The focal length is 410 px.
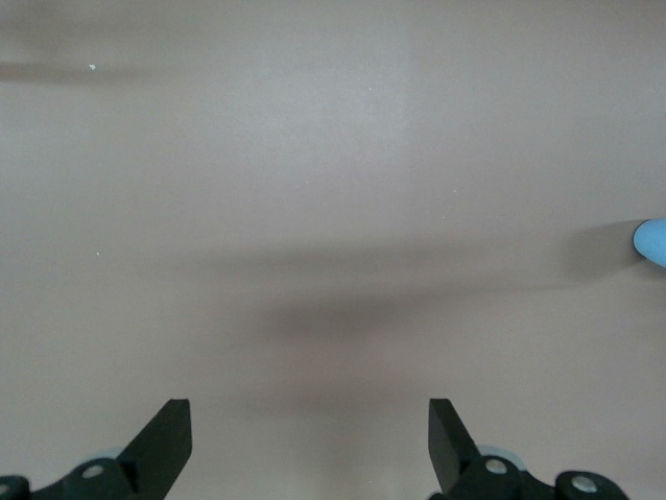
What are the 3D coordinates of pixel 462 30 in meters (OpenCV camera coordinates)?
(0.162, -0.274, 0.503)

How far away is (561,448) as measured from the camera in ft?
2.13

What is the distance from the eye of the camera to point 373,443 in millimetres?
643

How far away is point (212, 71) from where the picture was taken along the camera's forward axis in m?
0.51

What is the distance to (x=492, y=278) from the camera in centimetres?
58.0

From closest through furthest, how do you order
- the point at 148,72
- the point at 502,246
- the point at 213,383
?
the point at 148,72, the point at 502,246, the point at 213,383

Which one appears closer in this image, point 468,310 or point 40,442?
point 468,310

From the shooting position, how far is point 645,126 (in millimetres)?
530

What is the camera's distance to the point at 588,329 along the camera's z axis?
1.964ft

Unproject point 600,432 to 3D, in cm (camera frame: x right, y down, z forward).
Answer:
(43.3, 29.5, 64.1)

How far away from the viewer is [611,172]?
544 mm

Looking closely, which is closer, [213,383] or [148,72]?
[148,72]

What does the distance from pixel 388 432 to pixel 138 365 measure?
403 mm

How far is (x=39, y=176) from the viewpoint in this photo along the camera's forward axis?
54.3 centimetres

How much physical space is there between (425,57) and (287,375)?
1.585 feet

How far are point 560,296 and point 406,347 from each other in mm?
236

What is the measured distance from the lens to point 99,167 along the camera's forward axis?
0.54 m

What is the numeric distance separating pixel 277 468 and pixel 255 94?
1.878 ft

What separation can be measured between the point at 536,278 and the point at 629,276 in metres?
0.14

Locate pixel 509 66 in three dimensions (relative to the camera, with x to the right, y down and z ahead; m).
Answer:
(0.226, -0.234, 0.513)

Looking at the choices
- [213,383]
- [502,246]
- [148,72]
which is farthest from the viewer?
[213,383]

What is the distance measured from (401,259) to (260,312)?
218 mm
